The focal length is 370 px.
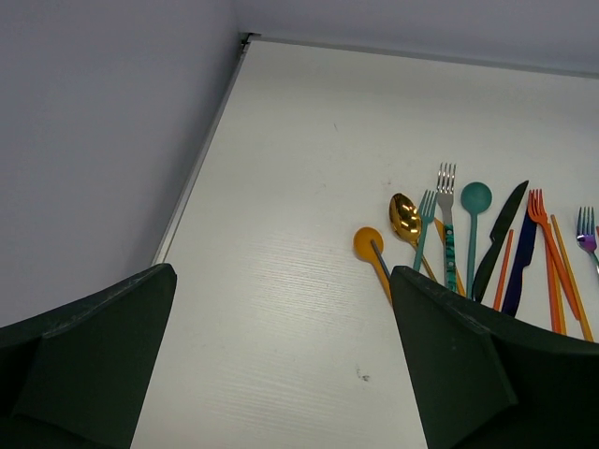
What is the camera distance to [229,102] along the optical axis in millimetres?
631

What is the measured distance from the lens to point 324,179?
548 millimetres

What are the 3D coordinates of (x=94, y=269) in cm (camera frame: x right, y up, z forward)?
(-23.0, -4.5, 41.4)

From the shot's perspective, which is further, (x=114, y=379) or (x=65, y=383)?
(x=114, y=379)

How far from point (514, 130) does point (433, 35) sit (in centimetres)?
23.1

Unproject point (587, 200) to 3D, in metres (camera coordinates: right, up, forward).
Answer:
(0.413, 0.042, 0.512)

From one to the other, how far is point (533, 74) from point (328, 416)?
650 mm

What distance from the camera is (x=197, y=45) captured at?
1.847 ft

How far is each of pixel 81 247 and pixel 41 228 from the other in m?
0.058

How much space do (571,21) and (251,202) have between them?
595 millimetres

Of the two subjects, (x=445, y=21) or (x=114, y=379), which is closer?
(x=114, y=379)

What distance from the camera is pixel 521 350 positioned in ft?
0.208

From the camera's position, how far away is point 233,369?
43.3 cm

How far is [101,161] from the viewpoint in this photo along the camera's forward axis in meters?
0.397

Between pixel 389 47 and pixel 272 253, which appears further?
pixel 389 47

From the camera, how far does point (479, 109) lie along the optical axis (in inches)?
23.52

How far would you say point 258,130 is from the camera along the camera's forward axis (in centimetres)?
59.8

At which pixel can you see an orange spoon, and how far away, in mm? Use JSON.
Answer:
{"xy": [367, 245], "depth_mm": 489}
